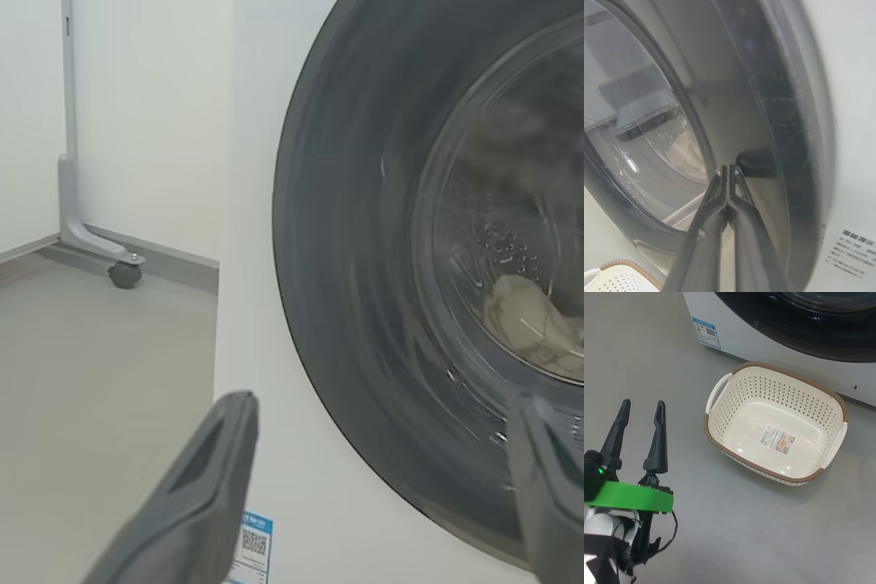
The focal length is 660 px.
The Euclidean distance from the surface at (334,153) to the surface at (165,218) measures 78 cm.
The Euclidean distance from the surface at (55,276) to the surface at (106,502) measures 66 cm.
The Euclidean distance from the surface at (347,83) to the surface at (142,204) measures 82 cm.
